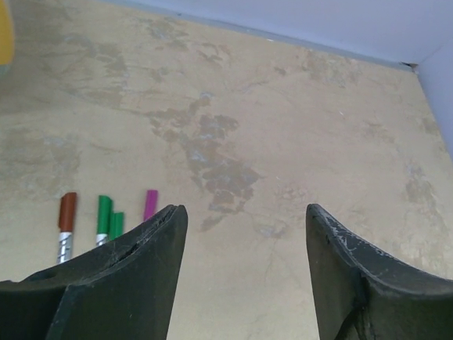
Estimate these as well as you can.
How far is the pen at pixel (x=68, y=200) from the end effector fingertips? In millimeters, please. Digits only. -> 275
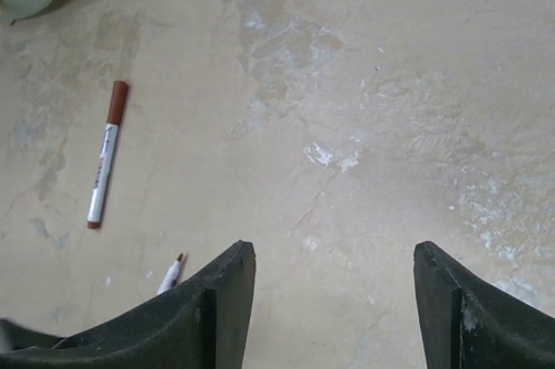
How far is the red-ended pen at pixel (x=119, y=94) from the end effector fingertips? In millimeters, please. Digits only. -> 379
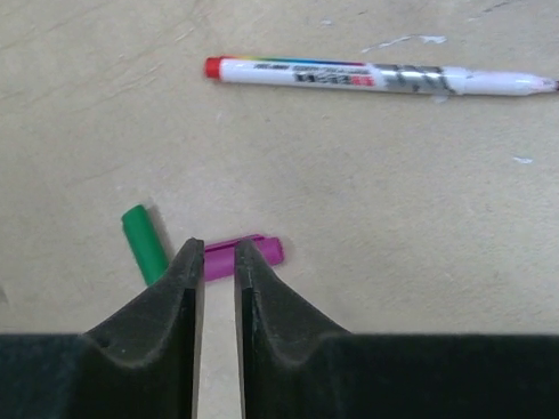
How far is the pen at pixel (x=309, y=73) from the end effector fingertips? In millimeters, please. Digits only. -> 83
